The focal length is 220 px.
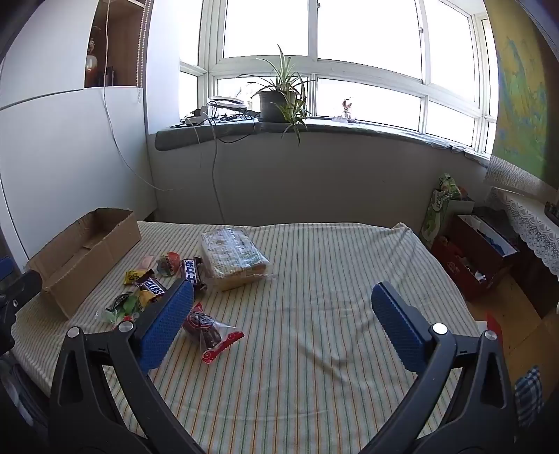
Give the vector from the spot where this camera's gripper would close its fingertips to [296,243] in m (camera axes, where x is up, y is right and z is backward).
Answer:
(-0.006, 0.028, -0.258)

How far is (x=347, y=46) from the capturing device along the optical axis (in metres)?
1.086

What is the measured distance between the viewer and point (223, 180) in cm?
74.8

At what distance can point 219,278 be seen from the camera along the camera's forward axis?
272mm

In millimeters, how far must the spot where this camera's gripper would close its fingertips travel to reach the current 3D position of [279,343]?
130

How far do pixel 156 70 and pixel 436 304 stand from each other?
1117 mm

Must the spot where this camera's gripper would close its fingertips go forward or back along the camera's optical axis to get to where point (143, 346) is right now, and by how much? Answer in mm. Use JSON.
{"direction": "back", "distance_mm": 76}

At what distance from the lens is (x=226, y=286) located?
0.928ft

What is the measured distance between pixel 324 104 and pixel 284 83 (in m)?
0.777

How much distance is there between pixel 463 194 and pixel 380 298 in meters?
0.901

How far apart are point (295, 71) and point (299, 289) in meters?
1.405

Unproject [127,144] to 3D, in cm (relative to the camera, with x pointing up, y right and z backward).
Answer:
(26.5, -53.7, -58.1)

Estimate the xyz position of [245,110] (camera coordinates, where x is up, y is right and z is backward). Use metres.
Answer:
(0.580, -0.187, -1.029)

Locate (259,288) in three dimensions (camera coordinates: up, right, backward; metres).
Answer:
(-0.097, -0.030, -0.293)

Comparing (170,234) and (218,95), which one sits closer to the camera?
(170,234)

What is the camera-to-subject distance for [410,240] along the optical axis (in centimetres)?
37.0

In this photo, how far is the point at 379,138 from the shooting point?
2.195ft

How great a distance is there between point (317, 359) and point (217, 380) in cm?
10.7

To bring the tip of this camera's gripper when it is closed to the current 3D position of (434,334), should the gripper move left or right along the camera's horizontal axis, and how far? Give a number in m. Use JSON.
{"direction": "right", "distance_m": 0.055}

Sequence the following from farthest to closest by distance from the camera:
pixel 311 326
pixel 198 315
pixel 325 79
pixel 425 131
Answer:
1. pixel 425 131
2. pixel 325 79
3. pixel 311 326
4. pixel 198 315

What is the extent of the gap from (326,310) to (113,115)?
0.782 m

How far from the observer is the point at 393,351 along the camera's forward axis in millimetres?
188

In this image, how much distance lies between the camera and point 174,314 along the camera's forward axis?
0.080 metres

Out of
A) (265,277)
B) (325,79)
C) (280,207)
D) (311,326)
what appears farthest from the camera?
(325,79)

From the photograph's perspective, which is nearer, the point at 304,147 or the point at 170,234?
the point at 170,234

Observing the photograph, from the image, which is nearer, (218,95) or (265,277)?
(265,277)

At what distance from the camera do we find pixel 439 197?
697 mm
